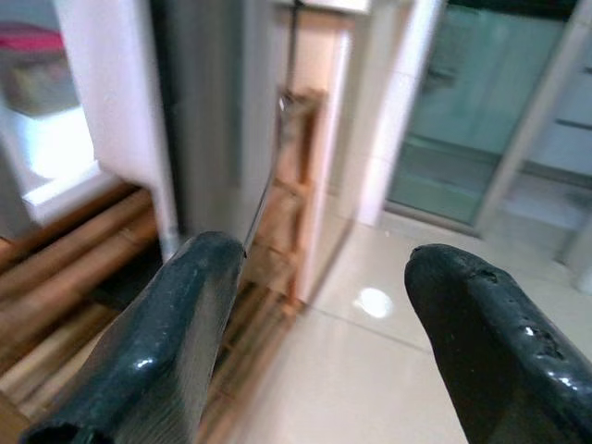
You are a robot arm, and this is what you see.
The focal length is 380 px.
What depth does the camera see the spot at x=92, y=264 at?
I'd estimate 28.9 centimeters.

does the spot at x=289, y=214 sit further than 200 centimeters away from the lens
nope

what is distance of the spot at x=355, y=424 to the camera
78.9 centimeters, roughly.

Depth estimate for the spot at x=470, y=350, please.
Somewhere near 7.1 centimeters.

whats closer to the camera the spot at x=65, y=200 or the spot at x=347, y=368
The spot at x=65, y=200 is nearer the lens.

